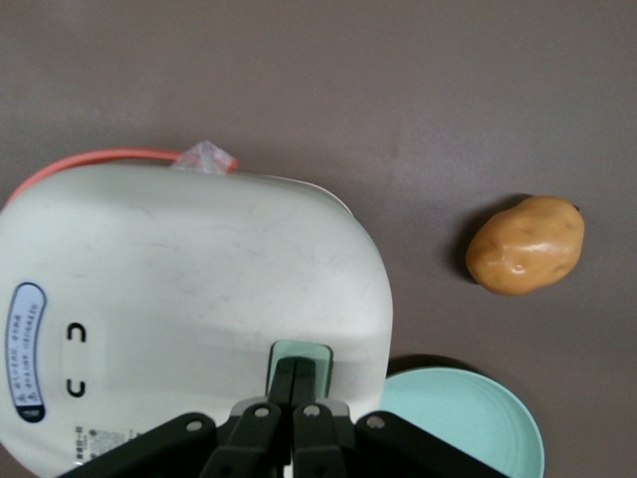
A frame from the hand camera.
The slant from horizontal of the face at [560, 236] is 12°.
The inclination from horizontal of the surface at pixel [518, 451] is 23°.
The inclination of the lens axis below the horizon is 80°.
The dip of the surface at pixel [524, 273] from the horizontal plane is 13°.
